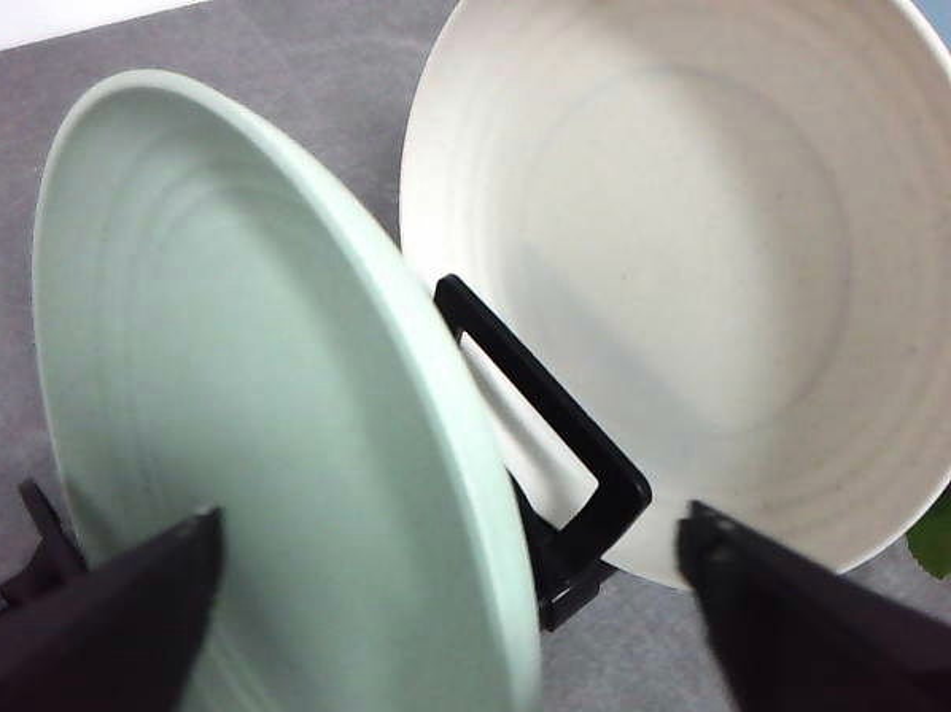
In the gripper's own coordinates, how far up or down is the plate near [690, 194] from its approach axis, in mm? Up by 48 mm
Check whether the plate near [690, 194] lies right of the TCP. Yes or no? Yes
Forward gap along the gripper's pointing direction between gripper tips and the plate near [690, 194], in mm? Approx. 109 mm
